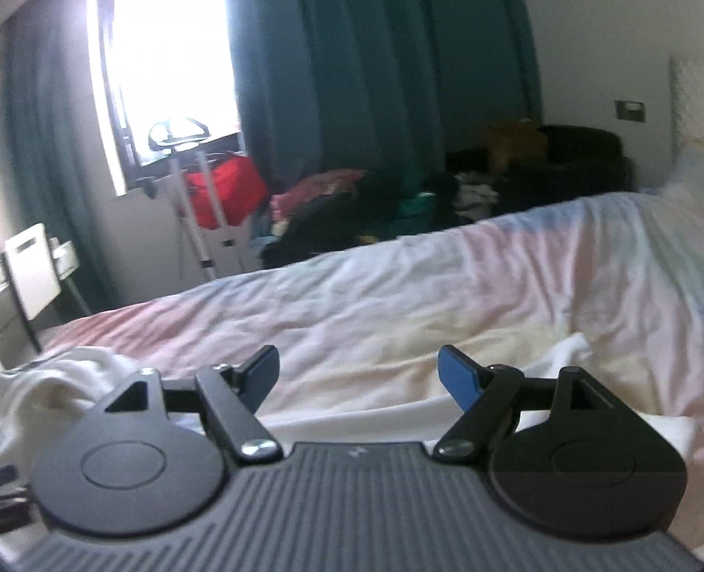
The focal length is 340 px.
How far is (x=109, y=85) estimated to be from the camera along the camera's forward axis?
1.24 meters

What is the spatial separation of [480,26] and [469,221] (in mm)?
1082

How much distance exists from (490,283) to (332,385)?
0.27m

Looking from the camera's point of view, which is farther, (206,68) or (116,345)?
(206,68)

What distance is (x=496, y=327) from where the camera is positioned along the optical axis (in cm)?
39.4

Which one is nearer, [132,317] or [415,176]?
[132,317]

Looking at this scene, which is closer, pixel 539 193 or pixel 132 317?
pixel 132 317

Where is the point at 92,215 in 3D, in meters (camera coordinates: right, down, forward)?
(-1.480, -0.385, 1.465)

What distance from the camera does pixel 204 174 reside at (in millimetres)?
1148

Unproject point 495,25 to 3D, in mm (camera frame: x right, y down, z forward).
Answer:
(724, -1317, 1206)

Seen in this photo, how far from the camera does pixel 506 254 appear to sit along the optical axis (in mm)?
513

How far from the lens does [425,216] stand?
1.05 metres

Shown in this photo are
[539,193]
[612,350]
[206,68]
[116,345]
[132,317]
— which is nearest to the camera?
[612,350]

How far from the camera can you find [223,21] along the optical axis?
1.14 metres

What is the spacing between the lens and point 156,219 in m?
1.54

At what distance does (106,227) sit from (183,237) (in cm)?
52.6

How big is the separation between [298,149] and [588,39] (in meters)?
1.45

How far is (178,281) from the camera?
1690mm

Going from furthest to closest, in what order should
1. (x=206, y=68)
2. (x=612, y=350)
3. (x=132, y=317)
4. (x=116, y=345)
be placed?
(x=206, y=68) > (x=132, y=317) > (x=116, y=345) > (x=612, y=350)

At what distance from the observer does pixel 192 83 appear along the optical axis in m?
1.35

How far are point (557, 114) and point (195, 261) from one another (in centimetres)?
207.6

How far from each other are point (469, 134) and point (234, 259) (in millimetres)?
1246

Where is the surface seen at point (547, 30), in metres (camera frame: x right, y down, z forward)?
(0.973, -1.269, 1.092)
